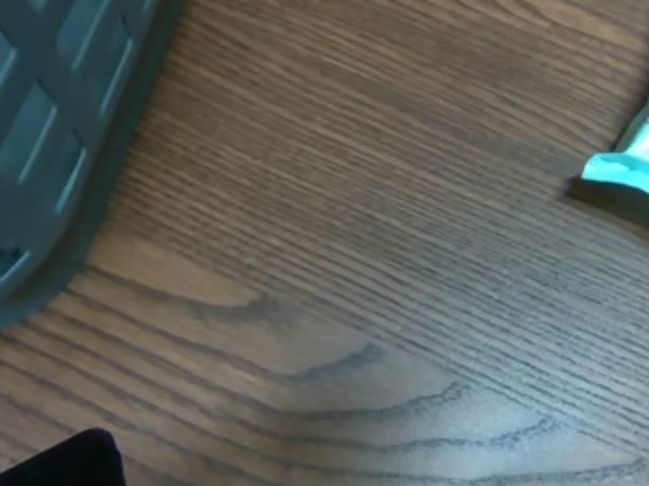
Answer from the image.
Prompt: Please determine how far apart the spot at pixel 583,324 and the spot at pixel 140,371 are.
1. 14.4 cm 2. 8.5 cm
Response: 1

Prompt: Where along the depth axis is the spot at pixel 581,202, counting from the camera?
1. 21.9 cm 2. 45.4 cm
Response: 1

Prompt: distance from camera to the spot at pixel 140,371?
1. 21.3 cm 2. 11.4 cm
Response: 1

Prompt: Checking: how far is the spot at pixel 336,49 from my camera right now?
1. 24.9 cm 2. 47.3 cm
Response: 1

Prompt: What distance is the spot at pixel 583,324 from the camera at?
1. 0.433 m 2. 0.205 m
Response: 2

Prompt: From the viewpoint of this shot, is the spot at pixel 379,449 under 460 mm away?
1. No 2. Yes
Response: 2

